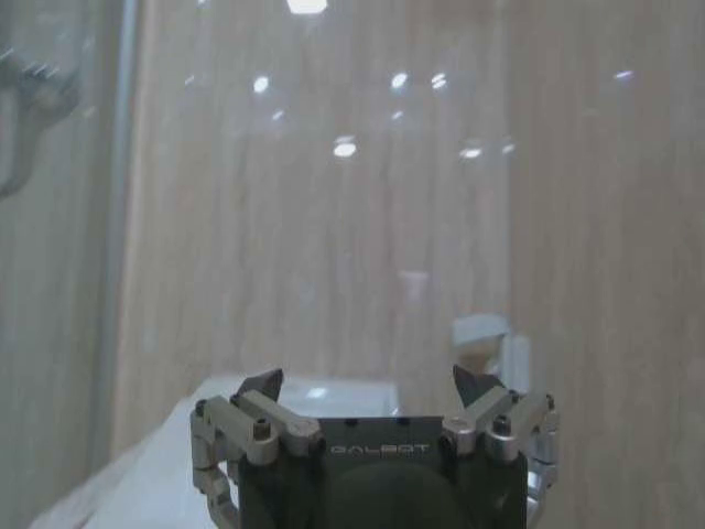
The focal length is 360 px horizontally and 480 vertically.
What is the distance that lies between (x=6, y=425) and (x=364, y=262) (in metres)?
0.815

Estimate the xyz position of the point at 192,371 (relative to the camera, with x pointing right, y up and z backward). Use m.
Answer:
(-0.420, -0.189, -0.908)

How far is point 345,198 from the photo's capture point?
90.6 centimetres

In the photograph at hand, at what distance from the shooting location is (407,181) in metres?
0.895

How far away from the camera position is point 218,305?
91.5cm

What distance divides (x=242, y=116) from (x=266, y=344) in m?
0.453

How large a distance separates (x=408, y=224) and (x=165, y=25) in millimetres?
775

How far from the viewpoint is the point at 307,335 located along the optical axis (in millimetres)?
897

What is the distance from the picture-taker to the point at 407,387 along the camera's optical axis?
0.883m

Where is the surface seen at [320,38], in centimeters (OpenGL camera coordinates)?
(-9.4, 46.4, -92.8)

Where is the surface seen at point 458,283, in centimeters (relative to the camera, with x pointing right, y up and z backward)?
(25.1, -1.9, -86.9)

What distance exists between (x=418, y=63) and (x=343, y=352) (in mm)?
583

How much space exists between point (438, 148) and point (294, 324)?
0.492 meters

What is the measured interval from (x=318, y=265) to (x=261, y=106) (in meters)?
0.351

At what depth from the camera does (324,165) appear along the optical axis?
35.90 inches

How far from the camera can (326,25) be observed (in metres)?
0.930

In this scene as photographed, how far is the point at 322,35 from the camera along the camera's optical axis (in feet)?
3.044

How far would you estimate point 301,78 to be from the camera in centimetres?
92.6
